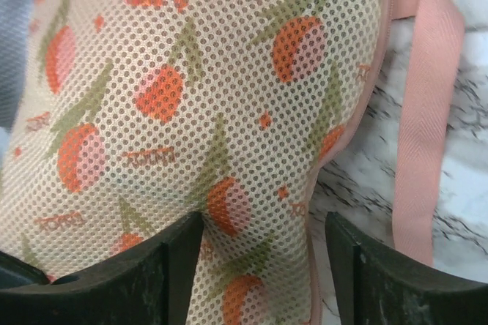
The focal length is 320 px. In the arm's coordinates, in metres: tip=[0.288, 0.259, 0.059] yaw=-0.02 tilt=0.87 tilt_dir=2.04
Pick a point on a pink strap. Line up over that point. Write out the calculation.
Pink strap: at (439, 27)
Where the gripper would land: (261, 217)
Gap right in the picture: about 0.068 m
Gap up in the picture: about 0.085 m
Picture right, in the arm's axes = (cos(yaw), sin(yaw)) = (cos(-0.02), sin(-0.02)) = (1.000, -0.020)
Picture up, in the arm's axes = (-sin(yaw), cos(yaw)) = (0.020, 1.000)
Move = gap right * picture right + gap up * picture up = 0.068 * (1.000, -0.020) + 0.085 * (0.020, 1.000) = (0.070, 0.084) m
Target = tip + move = (0.288, 0.259) + (0.070, 0.084) = (0.358, 0.343) m
Length of the move = sqrt(0.070^2 + 0.084^2) = 0.109 m
Lined up to begin with (within 0.02 m)? 0.109 >= 0.02, so no
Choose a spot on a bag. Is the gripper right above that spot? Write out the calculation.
Bag: at (195, 100)
Where the gripper would land: (261, 217)
Gap right in the picture: about -0.014 m
Gap up in the picture: about 0.052 m
Picture right, in the arm's axes = (cos(yaw), sin(yaw)) = (cos(-0.02), sin(-0.02)) = (1.000, -0.020)
Picture up, in the arm's axes = (-sin(yaw), cos(yaw)) = (0.020, 1.000)
Move = gap right * picture right + gap up * picture up = -0.014 * (1.000, -0.020) + 0.052 * (0.020, 1.000) = (-0.013, 0.052) m
Target = tip + move = (0.288, 0.259) + (-0.013, 0.052) = (0.275, 0.311) m
Length of the move = sqrt((-0.013)^2 + 0.052^2) = 0.054 m
Lined up (within 0.02 m)? 0.054 >= 0.02, so no
